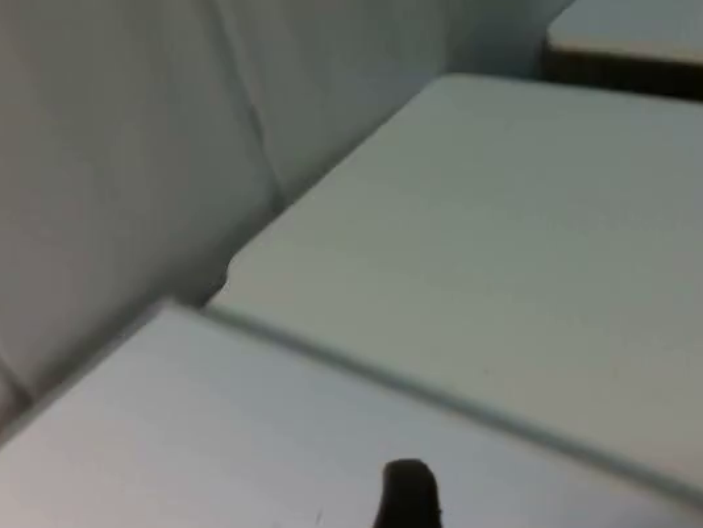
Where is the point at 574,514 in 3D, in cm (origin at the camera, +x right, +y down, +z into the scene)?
(16.1, 18.1, 58.6)

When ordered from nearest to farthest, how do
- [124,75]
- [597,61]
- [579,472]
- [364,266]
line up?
[579,472] → [124,75] → [364,266] → [597,61]

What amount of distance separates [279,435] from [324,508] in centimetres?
8.9

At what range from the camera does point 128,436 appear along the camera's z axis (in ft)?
2.373

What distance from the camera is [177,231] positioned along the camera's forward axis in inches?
34.29

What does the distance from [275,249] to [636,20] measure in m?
0.663

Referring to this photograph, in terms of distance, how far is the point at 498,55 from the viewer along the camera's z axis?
1.258 metres

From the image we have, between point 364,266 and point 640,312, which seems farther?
point 364,266

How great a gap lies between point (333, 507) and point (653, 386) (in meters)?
0.280

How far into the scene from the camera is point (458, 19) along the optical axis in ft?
3.773

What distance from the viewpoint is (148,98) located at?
2.586 ft

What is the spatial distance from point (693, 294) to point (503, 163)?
0.293m

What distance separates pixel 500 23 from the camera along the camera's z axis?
4.061 ft

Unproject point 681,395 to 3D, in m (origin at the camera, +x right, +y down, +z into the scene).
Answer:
(0.265, 0.106, 0.656)

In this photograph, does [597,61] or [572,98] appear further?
[597,61]

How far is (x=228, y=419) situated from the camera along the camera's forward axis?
2.353 ft

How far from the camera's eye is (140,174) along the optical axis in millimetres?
811

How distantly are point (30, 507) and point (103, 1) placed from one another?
441 mm

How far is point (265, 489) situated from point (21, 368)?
288 millimetres

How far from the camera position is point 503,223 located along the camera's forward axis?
873 millimetres

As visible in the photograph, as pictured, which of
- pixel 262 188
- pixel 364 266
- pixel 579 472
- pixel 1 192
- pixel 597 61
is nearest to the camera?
pixel 579 472

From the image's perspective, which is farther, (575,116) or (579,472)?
(575,116)

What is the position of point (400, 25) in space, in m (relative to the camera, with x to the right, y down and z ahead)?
(0.064, -0.307, 1.057)
